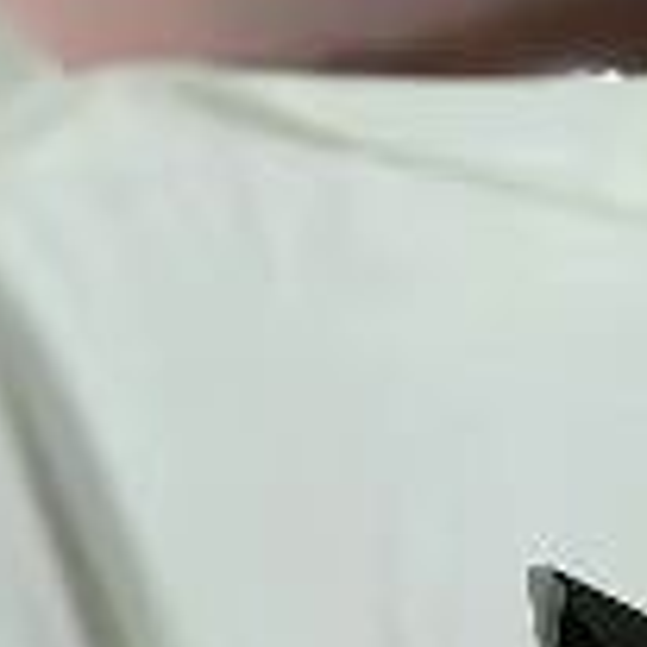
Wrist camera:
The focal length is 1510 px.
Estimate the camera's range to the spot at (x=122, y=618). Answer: 38 centimetres.
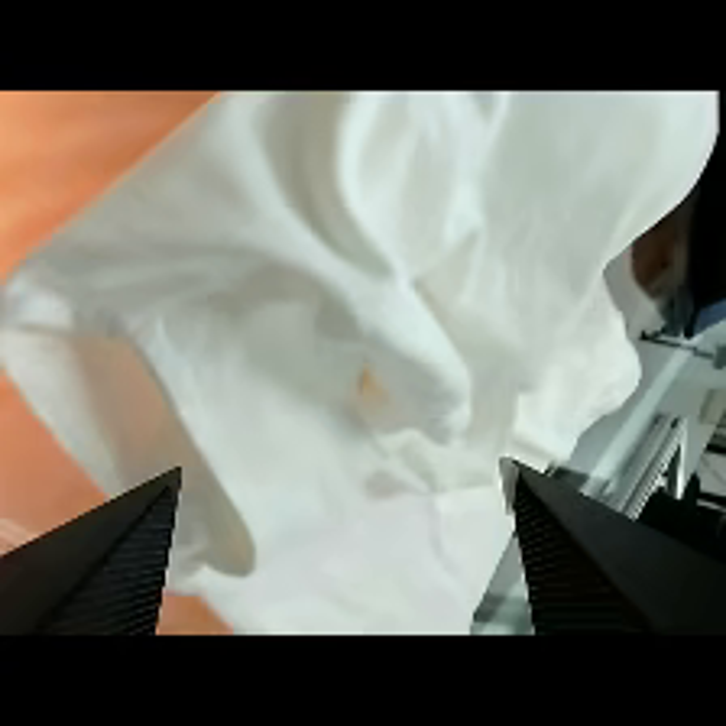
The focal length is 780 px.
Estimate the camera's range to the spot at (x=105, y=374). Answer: 24 centimetres.
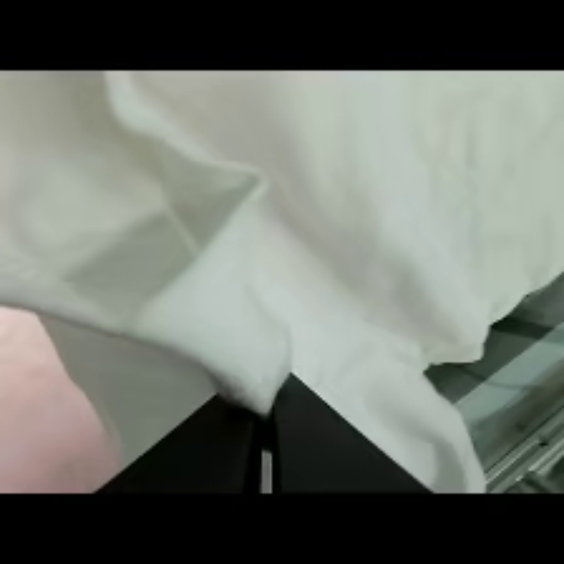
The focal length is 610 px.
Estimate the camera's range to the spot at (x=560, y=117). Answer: 32 centimetres.
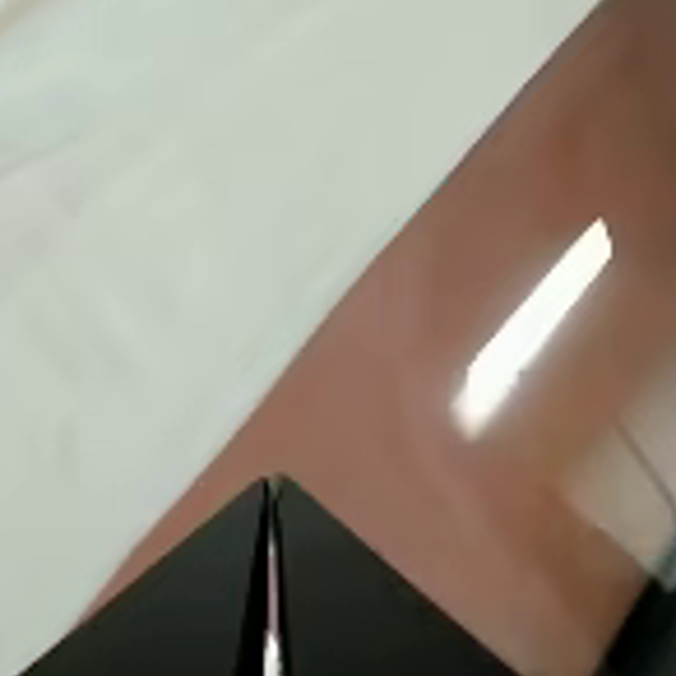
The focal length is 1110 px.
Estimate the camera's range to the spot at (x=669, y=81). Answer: 52 centimetres.
